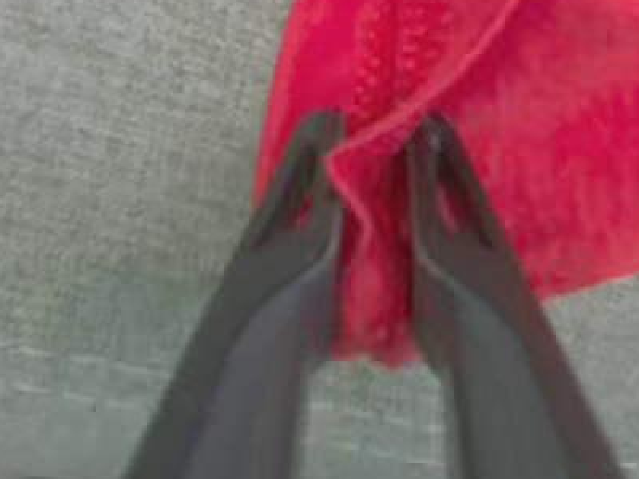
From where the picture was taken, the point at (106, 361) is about 109 millimeters away.
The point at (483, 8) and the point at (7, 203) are 65 millimeters apart.
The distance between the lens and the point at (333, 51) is 99 millimeters.
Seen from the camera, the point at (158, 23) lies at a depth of 97 millimeters.
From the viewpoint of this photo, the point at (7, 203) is 101 millimeters away.
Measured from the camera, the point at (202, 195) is 104 millimeters away.
